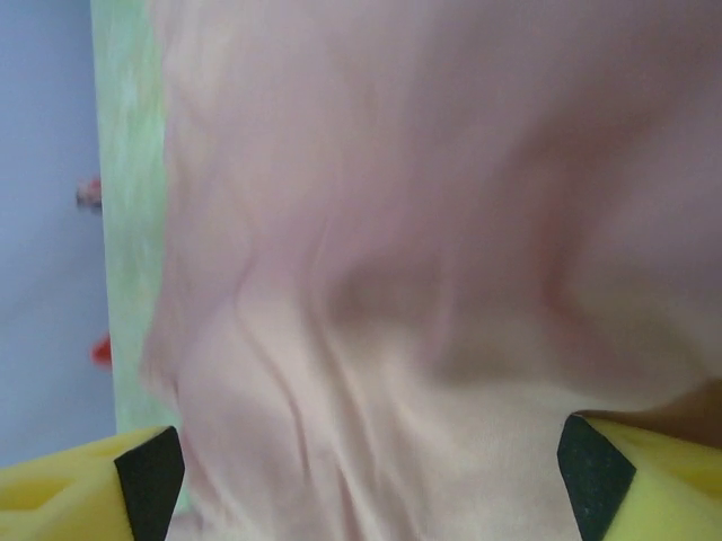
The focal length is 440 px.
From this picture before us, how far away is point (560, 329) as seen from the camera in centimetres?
10.0

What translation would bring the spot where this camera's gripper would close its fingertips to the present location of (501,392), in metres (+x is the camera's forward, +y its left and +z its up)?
(0.019, -0.033, 0.005)

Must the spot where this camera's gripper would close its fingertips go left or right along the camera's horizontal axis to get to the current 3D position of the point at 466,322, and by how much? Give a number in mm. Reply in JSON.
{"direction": "right", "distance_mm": 26}

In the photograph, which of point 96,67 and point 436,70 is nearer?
point 436,70

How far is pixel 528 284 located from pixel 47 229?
19.83 inches

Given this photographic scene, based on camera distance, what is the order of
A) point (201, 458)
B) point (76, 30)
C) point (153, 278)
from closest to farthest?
point (201, 458)
point (153, 278)
point (76, 30)

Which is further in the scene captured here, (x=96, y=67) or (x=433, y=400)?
(x=96, y=67)

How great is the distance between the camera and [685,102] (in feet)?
0.263

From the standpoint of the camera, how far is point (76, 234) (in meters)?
0.465

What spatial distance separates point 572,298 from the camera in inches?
3.84

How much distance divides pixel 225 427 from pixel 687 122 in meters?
0.230

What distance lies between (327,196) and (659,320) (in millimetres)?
110

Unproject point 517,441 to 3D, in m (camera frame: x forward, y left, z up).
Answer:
(0.109, -0.038, -0.043)

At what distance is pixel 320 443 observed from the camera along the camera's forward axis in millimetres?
169

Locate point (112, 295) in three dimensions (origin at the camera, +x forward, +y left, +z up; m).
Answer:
(0.410, 0.237, -0.023)

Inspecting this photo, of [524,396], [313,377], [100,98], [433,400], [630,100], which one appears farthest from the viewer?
[100,98]

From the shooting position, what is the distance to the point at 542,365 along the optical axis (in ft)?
0.340

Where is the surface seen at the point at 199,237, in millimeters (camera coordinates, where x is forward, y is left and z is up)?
(250, 94, 19)

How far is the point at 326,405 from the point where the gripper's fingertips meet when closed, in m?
0.076

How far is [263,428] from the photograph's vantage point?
202mm

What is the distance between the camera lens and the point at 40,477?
7.1 cm

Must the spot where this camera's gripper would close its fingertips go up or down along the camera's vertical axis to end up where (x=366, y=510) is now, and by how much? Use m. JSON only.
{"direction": "down", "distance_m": 0.046}

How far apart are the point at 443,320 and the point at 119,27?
37.7cm

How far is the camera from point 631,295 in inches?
3.50

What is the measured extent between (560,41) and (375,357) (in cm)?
10.2

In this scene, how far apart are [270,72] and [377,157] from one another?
7.9 centimetres

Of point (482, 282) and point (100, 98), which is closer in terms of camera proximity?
point (482, 282)
